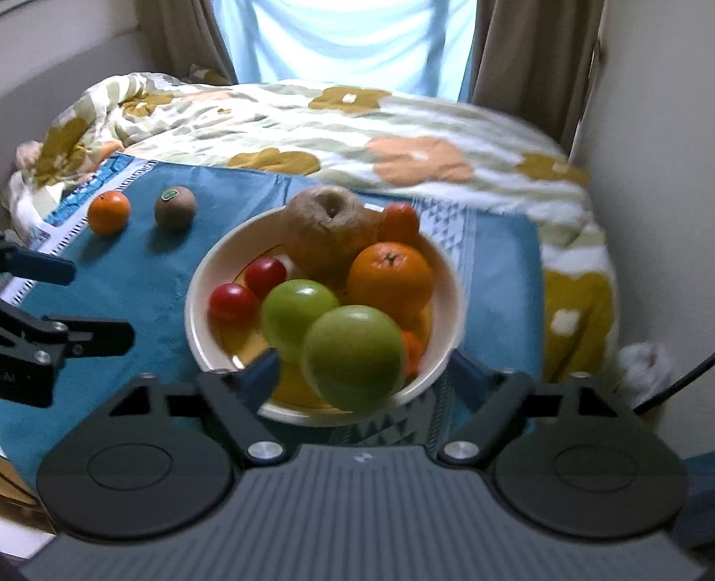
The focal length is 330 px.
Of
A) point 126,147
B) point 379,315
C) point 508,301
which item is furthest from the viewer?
point 126,147

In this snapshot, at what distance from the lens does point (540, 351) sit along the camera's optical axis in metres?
0.23

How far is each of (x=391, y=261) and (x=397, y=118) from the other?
0.91 meters

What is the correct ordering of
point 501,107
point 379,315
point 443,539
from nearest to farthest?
point 443,539 → point 379,315 → point 501,107

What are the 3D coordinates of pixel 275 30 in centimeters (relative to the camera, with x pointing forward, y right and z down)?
(130.0, -43.0, -122.1)

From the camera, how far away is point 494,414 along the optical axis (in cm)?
7.0

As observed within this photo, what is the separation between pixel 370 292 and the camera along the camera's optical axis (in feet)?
0.72

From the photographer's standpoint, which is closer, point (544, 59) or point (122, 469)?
point (122, 469)

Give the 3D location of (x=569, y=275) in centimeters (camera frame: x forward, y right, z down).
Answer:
(52.7, 38.3, 0.2)

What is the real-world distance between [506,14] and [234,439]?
4.768ft

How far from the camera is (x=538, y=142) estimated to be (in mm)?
985

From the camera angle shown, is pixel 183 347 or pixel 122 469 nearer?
pixel 122 469

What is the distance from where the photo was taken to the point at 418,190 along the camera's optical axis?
28.82 inches

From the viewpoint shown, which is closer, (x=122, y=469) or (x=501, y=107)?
(x=122, y=469)

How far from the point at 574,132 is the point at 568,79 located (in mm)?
231

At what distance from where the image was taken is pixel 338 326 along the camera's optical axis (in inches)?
5.54

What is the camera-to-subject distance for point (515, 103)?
1167 millimetres

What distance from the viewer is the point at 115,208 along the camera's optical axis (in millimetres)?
301

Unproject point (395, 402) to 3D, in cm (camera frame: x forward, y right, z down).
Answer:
(16.7, 1.8, 6.8)

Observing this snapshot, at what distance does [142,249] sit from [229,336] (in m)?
0.17

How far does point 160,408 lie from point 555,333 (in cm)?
53.7

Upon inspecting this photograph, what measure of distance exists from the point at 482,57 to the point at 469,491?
59.05 inches

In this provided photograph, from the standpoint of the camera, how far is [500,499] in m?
0.04
